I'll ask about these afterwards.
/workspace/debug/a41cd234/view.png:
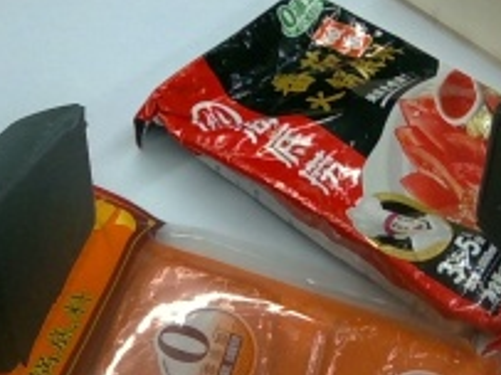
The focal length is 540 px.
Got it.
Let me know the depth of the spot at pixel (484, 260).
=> 0.203m
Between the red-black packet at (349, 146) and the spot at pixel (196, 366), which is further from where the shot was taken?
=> the red-black packet at (349, 146)
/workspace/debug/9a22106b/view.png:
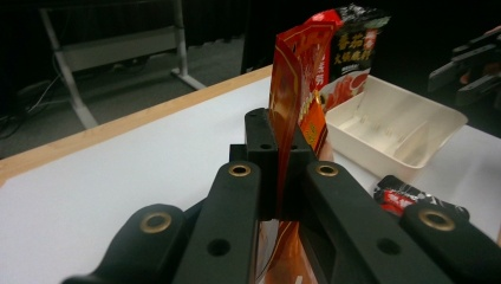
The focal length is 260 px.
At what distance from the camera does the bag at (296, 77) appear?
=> 0.081m
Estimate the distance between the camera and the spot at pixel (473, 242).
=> 0.050m
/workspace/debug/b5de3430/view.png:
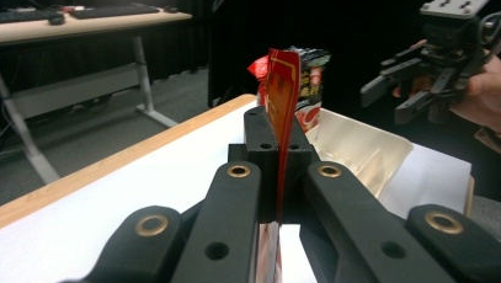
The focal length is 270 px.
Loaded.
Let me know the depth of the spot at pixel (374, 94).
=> 0.343m
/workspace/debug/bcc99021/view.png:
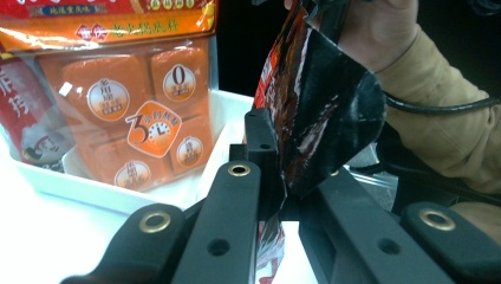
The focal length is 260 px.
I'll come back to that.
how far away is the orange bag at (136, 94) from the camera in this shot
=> 0.234m
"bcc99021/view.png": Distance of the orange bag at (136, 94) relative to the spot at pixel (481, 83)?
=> 1.286m
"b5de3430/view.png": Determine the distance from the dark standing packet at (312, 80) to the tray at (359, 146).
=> 0.150m
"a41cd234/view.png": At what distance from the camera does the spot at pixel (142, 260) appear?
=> 0.221m
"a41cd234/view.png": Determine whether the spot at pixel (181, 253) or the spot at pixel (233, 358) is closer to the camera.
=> the spot at pixel (233, 358)
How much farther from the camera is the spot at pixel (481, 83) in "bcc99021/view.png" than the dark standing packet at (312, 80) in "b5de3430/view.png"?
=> 0.530m
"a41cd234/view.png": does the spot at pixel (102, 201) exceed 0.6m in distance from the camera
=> no
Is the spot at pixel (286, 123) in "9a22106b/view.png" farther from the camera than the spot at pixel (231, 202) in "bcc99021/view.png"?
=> yes
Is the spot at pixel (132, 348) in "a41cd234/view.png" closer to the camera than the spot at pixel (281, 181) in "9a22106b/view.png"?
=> no
